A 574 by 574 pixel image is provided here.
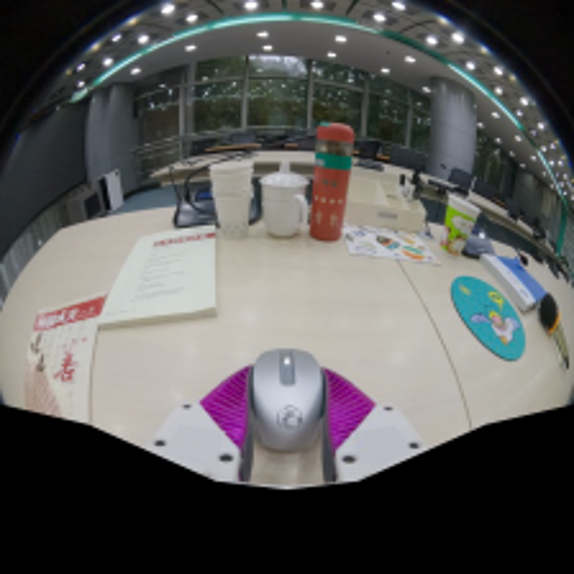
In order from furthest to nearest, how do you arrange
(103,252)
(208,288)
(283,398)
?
(103,252) → (208,288) → (283,398)

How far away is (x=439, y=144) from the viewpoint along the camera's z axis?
8.768ft

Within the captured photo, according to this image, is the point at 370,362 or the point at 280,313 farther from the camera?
the point at 280,313

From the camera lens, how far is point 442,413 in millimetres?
158

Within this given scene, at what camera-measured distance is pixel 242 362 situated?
0.214m

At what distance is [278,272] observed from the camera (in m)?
0.337

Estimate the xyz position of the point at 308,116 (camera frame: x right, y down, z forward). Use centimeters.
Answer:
(46.6, -369.7, 382.5)

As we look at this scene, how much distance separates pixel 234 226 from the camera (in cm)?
39.9

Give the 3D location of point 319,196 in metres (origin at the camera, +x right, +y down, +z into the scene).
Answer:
(0.056, -0.161, 0.376)

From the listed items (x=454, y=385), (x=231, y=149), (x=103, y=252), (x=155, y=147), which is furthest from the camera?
(x=155, y=147)

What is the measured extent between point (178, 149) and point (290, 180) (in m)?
5.000

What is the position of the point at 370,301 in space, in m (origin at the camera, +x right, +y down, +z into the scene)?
(0.114, 0.020, 0.293)

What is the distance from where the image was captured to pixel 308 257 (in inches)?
14.74

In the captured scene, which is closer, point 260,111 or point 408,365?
point 408,365

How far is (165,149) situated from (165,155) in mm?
126

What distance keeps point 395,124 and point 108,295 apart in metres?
6.090

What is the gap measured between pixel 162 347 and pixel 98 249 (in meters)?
0.401

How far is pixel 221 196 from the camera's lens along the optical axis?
1.175 ft

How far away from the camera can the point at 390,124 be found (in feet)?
12.701

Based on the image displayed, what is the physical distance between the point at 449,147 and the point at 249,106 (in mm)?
4061

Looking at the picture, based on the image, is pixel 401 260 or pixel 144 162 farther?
pixel 144 162

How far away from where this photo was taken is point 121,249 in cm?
38.8

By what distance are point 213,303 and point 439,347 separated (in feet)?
0.947
